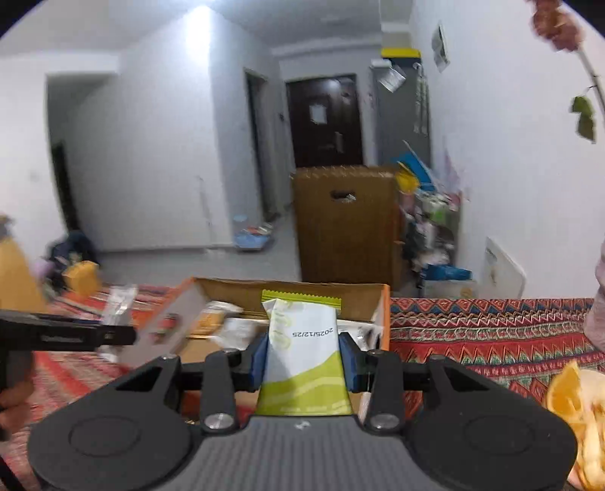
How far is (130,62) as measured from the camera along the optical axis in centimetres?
208.1

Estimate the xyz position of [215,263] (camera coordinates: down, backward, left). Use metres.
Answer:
(-0.090, -2.650, 0.866)

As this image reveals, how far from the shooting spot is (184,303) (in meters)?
0.440

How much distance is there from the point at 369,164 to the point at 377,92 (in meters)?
1.976

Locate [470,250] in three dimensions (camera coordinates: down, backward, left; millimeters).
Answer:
(-129, -1405, -953)

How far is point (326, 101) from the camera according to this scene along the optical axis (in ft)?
12.728

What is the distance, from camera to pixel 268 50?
3.257 metres

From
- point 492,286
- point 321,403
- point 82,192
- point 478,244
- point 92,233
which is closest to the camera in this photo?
point 321,403

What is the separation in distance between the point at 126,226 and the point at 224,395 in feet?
12.723

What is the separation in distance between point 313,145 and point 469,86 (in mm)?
3457

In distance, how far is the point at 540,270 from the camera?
66.3 centimetres

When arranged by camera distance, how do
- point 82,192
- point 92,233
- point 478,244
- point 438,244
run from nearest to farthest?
point 478,244, point 438,244, point 82,192, point 92,233

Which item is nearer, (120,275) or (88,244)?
(88,244)

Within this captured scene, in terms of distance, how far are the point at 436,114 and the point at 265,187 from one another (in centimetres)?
244.4

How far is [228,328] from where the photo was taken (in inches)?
15.35

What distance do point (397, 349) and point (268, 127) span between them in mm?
3957

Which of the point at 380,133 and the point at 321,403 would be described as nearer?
the point at 321,403

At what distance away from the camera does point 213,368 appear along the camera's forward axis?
0.083 m

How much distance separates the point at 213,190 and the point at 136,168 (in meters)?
1.138

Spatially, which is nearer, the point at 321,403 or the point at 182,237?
the point at 321,403

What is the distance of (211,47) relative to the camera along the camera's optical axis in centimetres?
199.7

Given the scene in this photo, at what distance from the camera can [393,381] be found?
0.074 meters

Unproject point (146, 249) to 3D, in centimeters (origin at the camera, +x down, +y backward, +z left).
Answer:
(-30.1, -322.7, 204.7)
